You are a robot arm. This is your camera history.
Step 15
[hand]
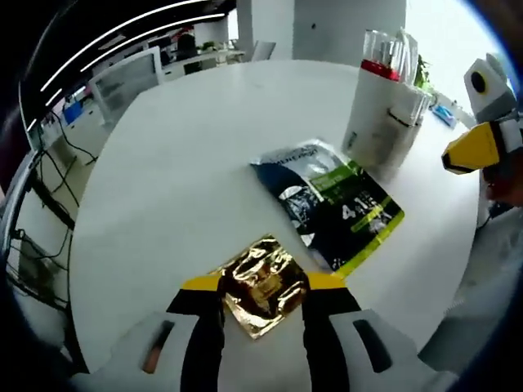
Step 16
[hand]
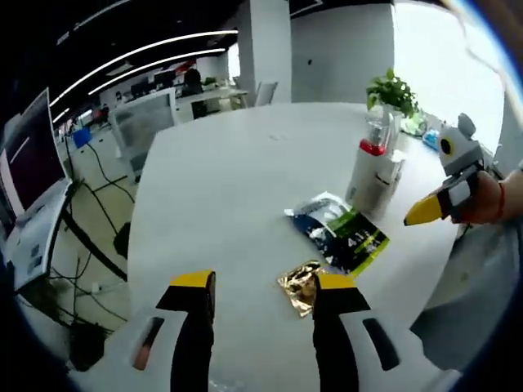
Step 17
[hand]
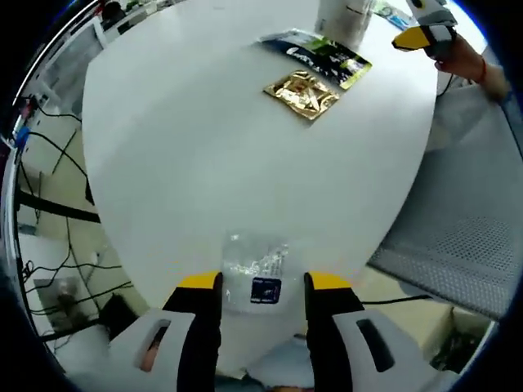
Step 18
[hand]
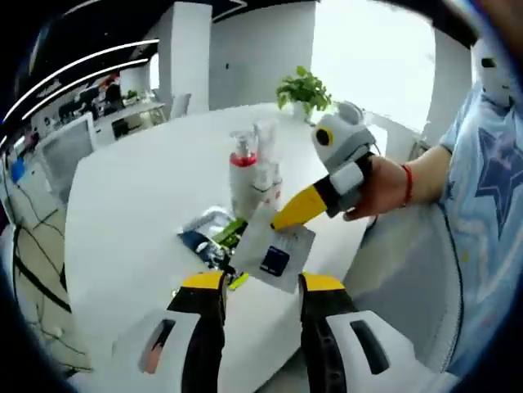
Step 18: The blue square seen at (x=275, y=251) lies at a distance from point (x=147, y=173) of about 49.7 centimeters.
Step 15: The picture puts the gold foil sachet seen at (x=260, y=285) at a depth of 11.7 centimeters.
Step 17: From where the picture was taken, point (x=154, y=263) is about 12.1 centimeters away.
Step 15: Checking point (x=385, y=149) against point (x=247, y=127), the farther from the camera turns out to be point (x=247, y=127).
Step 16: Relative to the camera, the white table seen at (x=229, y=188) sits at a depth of 36.0 centimeters.
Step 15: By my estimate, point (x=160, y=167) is 20.5 centimeters from the camera.
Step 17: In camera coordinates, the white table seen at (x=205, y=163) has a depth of 13.9 centimeters.
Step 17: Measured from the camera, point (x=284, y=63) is 16.8 centimeters away.
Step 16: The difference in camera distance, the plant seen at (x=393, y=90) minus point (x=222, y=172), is 27.8 centimeters.
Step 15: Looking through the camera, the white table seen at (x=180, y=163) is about 20.7 centimeters away.
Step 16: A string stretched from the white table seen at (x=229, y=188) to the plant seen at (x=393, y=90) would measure 112.2 centimeters.
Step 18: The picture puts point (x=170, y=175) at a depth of 44.1 centimeters.
